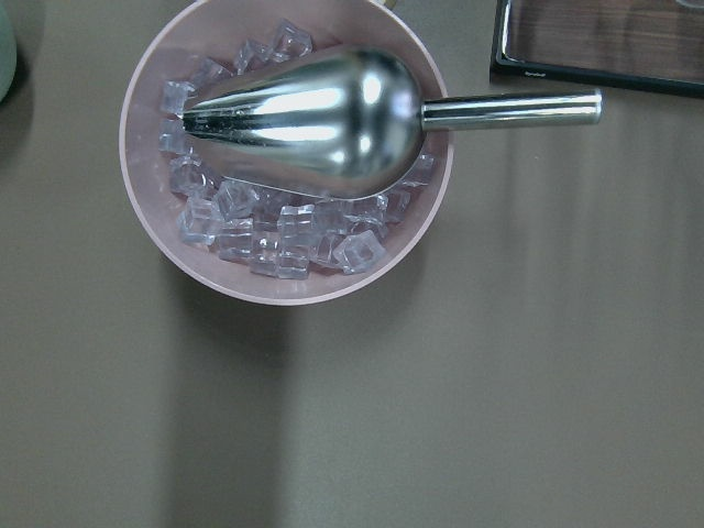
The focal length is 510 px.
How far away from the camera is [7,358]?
0.389 meters

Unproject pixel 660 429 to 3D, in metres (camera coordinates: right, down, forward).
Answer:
(0.238, 0.130, 0.393)

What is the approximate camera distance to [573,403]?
1.291 feet

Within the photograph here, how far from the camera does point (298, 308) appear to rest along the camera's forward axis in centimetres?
39.4

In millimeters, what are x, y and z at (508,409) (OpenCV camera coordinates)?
(120, 114, 392)

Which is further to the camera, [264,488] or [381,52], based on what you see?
[264,488]

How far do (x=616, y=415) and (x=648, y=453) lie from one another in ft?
0.127

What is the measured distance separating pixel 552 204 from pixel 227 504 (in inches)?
13.46

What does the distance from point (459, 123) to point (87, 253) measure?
29.5 centimetres

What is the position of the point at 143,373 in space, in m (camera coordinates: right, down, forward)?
(-0.161, 0.085, 0.390)

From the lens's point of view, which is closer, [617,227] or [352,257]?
[352,257]

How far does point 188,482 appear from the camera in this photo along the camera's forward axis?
38.7 cm

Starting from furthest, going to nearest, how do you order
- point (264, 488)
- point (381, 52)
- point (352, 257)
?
point (264, 488)
point (352, 257)
point (381, 52)

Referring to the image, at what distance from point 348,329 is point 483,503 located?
0.552 feet

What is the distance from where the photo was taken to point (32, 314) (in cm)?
39.1

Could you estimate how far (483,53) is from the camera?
40.6cm

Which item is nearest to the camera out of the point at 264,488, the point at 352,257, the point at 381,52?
the point at 381,52

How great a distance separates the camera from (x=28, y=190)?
39.5 centimetres

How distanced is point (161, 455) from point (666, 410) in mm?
391

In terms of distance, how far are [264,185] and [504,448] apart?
26.7 cm

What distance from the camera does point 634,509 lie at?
0.390 metres

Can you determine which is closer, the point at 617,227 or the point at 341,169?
the point at 341,169

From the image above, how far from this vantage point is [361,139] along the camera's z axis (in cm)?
29.0
